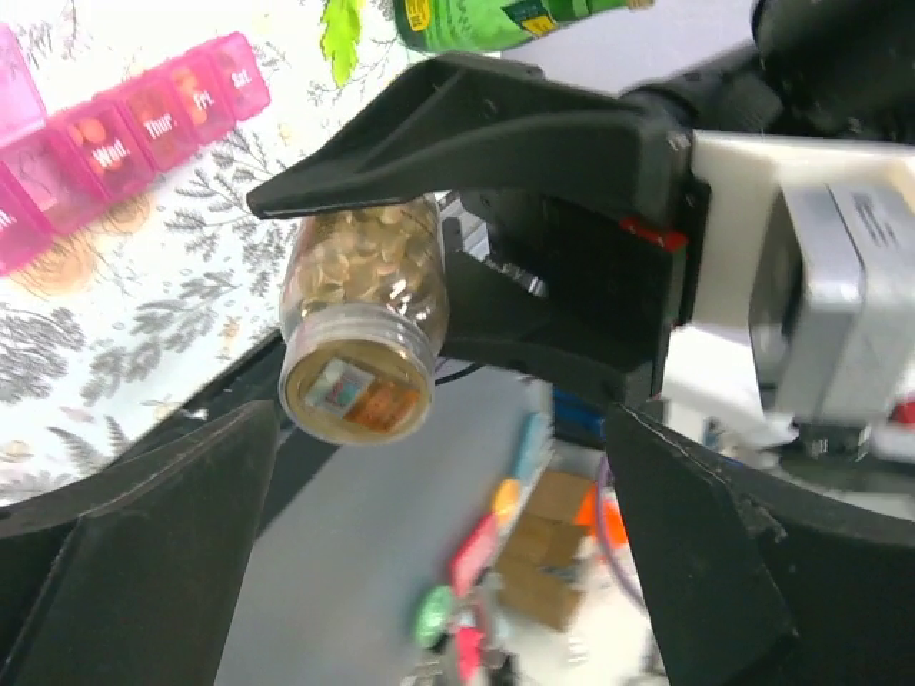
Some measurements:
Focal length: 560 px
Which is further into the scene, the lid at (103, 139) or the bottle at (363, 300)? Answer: The lid.
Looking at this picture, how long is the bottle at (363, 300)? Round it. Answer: 3in.
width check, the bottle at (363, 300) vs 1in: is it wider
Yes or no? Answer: Yes.
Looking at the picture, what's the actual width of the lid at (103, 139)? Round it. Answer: 1in.
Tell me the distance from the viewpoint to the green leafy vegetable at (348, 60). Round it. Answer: 15in.
